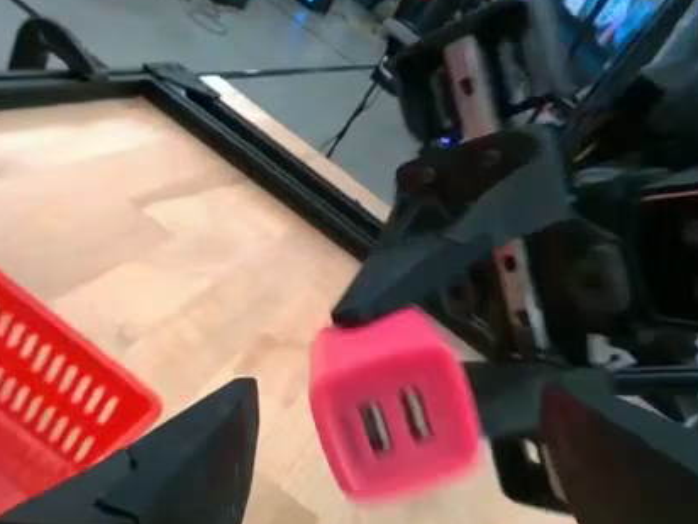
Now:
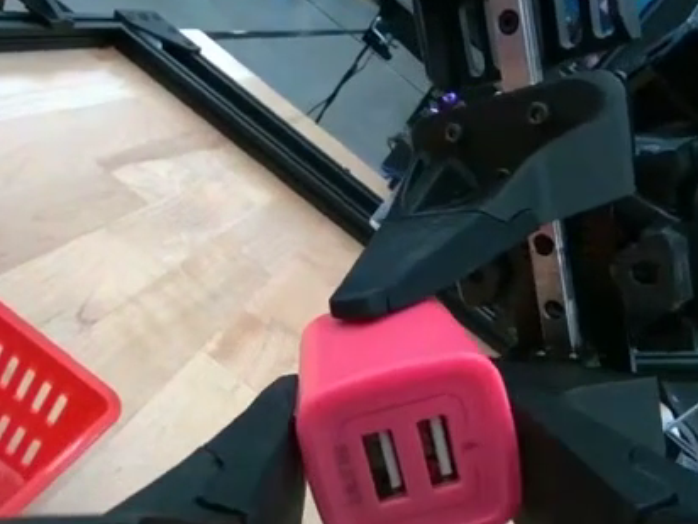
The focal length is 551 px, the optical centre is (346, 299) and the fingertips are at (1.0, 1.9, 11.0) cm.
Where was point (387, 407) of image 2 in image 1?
[374, 384]
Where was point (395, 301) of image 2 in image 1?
[381, 308]
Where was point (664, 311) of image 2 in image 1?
[609, 312]
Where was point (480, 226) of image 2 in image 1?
[445, 249]
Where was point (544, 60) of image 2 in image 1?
[500, 113]
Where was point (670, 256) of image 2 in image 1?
[609, 267]
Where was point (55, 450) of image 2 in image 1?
[104, 445]
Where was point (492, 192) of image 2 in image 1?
[456, 222]
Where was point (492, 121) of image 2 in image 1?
[457, 165]
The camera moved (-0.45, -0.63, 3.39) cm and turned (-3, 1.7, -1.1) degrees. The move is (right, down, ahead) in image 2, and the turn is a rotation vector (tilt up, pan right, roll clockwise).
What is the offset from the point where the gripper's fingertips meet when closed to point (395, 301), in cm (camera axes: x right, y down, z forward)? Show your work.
Match in image 1: (381, 308)
Lens distortion: small
With the camera's turn undone = (381, 308) rotated by (3, -1.7, 1.1) degrees = (365, 280)
Shift in x = 365 − 395 = -30 px
Pixels from centre = 365 − 346 = 19 px
Depth = (focal length × move right − pixels from centre × move ahead) / shift = (551 × (-0.45) − 19 × 3.39) / (-30) = (-247.95 − 64.41) / (-30) = -312.36 / (-30) = 10.4 cm
Right of the camera = (x − centre x) × depth / focal length = (395 − 346) × 10.4 / 551 = 0.9 cm
Down from the camera = (y − centre y) × depth / focal length = (301 − 299) × 10.4 / 551 = 0.0 cm
From the fingertips = (right, down, depth) − fingertips = (0.9, 0.0, 10.4) − (1.0, 1.9, 11.0) = (-0.1, -1.9, -0.6) cm
If I closed now, would that point be between the fingertips? no
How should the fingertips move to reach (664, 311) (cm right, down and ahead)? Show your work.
Match in image 1: (609, 312)
Lens distortion: small
With the camera's turn undone = (609, 312) rotated by (3, -1.7, 1.1) degrees = (589, 288)
Shift in x = 589 − 664 = -75 px
Pixels from centre = 589 − 346 = 243 px
Depth = (focal length × move right − pixels from centre × move ahead) / shift = (551 × (-0.45) − 243 × 3.39) / (-75) = (-247.95 − 823.77) / (-75) = -1071.72 / (-75) = 14.3 cm
Right of the camera = (x − centre x) × depth / focal length = (664 − 346) × 14.3 / 551 = 8.3 cm
Down from the camera = (y − centre y) × depth / focal length = (311 − 299) × 14.3 / 551 = 0.3 cm
From the fingertips = (right, down, depth) − fingertips = (8.3, 0.3, 14.3) − (1.0, 1.9, 11.0) = (7.3, -1.6, 3.3) cm
If I closed now, would that point be between the fingertips? no
